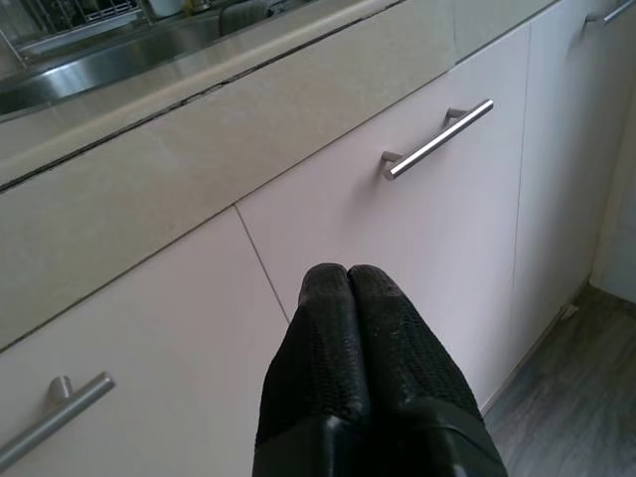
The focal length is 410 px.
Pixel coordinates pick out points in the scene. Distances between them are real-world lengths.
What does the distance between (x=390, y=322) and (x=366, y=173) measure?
279 mm

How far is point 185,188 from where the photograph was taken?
23.3cm

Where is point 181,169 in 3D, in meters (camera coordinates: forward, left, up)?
(0.227, 0.076, 0.040)

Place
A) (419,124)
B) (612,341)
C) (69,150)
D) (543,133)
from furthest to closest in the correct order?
(612,341) > (543,133) > (419,124) > (69,150)

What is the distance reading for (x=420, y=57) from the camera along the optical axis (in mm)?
323

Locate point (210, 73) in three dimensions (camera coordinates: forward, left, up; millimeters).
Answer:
(222, 59, 93)

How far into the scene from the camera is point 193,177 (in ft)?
0.766

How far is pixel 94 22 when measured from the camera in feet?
1.868

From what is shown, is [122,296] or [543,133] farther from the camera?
[543,133]

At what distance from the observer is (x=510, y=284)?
0.662 m

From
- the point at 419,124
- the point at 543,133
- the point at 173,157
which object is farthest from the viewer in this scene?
the point at 543,133

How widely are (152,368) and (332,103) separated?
0.715 ft

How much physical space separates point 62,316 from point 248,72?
17.3cm

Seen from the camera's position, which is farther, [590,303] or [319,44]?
[590,303]

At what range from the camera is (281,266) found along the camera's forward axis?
31.1 centimetres

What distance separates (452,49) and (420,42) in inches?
1.93

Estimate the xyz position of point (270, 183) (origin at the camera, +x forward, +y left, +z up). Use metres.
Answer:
(0.275, 0.031, 0.038)

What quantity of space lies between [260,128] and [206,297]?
119 millimetres

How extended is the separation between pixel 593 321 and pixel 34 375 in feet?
3.504

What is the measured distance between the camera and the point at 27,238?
0.190m

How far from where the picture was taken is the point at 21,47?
1.761ft

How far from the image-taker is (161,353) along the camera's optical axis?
265 mm

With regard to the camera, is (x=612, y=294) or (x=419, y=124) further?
(x=612, y=294)
